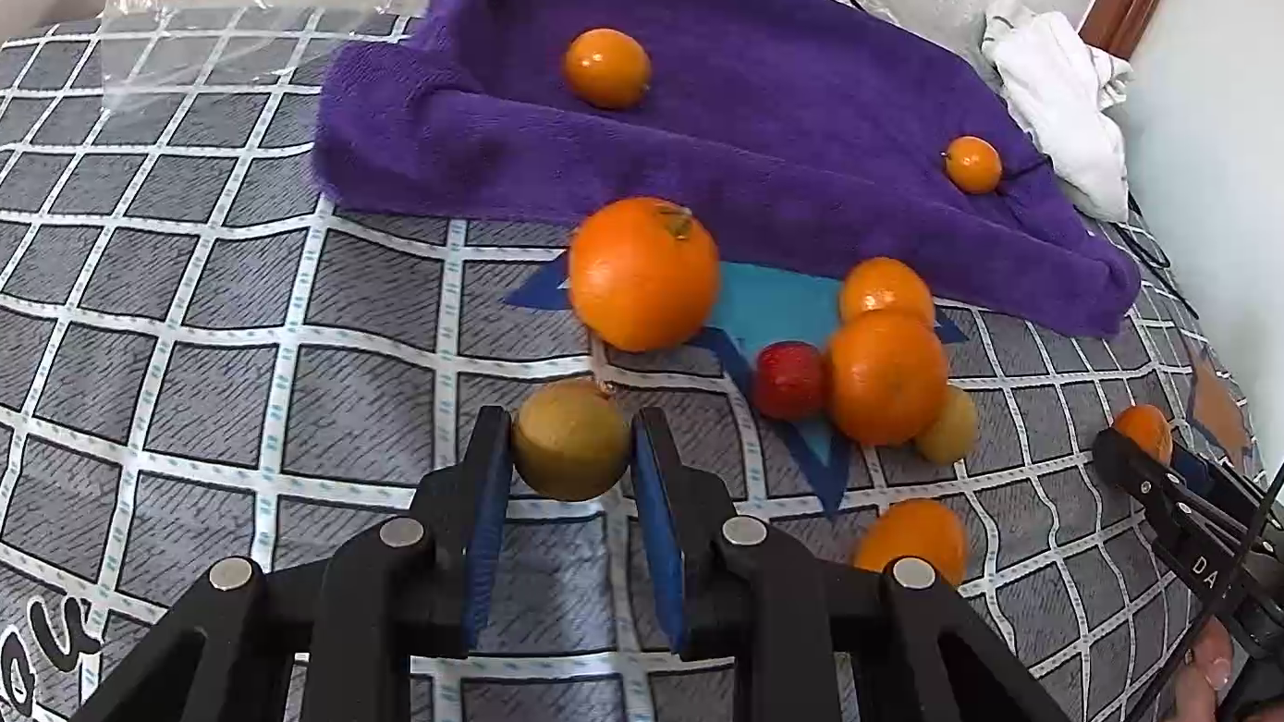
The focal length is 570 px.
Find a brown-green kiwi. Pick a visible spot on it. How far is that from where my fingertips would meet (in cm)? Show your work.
Where the fingertips would meet: pixel (569, 427), depth ≈ 13.1 cm
Brown-green kiwi: pixel (569, 441), depth ≈ 10.7 cm
Ahead = object depth - fingertip depth = 10.7 - 13.1 = -2.4 cm
Right of the fingertips ≈ 0.0 cm
Down from the fingertips ≈ -0.3 cm
Distance = √(ahead² + right² + down²) = √((-2.4)² + 0.0² + (-0.3)²) = 2.4 cm
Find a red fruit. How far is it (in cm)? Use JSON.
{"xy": [787, 381], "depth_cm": 14.5}
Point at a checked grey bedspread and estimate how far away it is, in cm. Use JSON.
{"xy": [144, 322], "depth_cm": 13.2}
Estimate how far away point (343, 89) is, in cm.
15.3
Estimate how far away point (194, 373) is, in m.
0.13
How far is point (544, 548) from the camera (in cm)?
11.9
